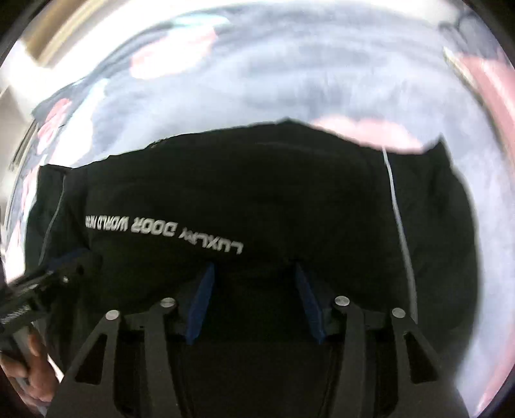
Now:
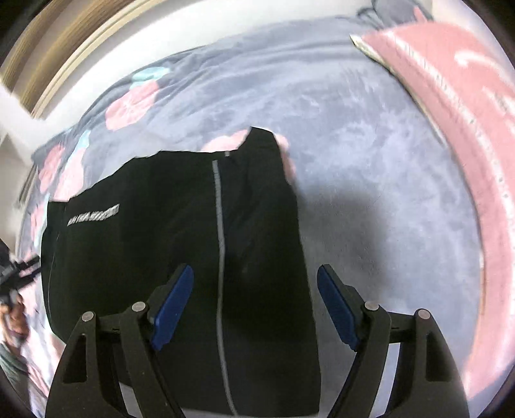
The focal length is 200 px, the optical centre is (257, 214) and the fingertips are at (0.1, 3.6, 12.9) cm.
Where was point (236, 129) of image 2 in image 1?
[362, 115]
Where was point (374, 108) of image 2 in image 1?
[479, 142]
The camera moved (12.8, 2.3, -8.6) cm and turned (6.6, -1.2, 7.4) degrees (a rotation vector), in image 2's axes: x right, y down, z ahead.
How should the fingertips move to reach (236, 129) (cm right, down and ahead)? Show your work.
Same point in image 1: (362, 115)
Lens distortion: too large to triangulate
Depth by eye: about 25.9 cm
Right of the camera: about -2.9 cm
Down from the camera: about -11.7 cm
Offset = (right, down, depth) - fingertips = (-2.9, -11.7, 25.9) - (0.1, 3.6, 12.9) = (-3.0, -15.3, 13.0) cm
Would the fingertips close on that exact spot? no
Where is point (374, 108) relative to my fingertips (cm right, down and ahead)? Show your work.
Same point in image 1: (479, 142)
Lens distortion: too large to triangulate
Depth by eye: about 21.4 cm
Right of the camera: about 16.3 cm
Down from the camera: about -14.7 cm
Offset = (right, down, depth) - fingertips = (16.3, -14.7, 21.4) - (0.1, 3.6, 12.9) = (16.2, -18.3, 8.5) cm
Would the fingertips close on that exact spot? no
